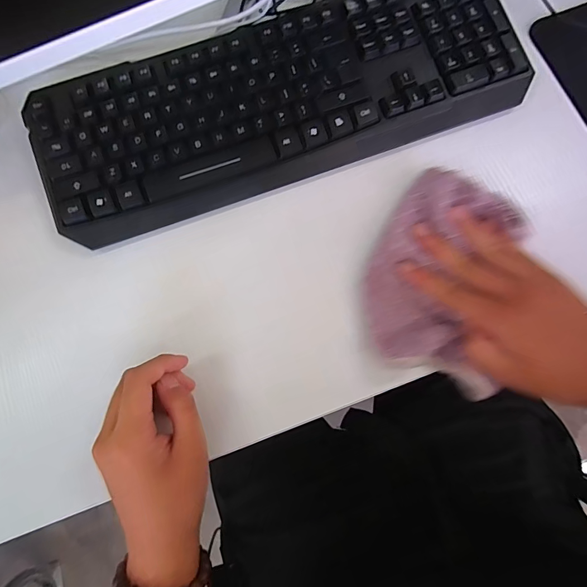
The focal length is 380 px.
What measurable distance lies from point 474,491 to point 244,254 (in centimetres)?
36.2

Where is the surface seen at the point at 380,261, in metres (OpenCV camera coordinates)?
(0.071, -0.026, 0.316)

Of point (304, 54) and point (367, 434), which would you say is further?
point (367, 434)

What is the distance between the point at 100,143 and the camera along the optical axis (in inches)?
12.09

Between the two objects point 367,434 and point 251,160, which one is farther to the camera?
point 367,434

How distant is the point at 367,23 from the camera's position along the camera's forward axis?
33.5cm

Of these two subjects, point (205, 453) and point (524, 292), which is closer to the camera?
point (205, 453)

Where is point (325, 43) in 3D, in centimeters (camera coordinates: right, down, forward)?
(2.7, -22.2, 33.2)

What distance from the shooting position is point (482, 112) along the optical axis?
1.135 ft

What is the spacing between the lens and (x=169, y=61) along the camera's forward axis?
321 mm

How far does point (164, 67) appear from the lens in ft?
1.049

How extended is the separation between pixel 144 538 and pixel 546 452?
1.518 ft

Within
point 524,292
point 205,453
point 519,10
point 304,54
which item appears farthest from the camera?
point 519,10

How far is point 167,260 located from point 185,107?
0.436 feet

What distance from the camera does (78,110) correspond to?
30.9cm

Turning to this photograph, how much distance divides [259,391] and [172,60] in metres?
0.299

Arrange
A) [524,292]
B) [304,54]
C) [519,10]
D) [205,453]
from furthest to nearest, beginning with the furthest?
[519,10]
[304,54]
[524,292]
[205,453]

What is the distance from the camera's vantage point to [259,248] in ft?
1.106

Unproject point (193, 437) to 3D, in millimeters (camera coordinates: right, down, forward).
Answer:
(-69, 99, 256)

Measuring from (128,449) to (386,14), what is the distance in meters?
0.409

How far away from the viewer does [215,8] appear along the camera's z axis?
0.365m

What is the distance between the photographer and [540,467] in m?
0.464

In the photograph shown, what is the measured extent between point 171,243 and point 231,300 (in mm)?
71
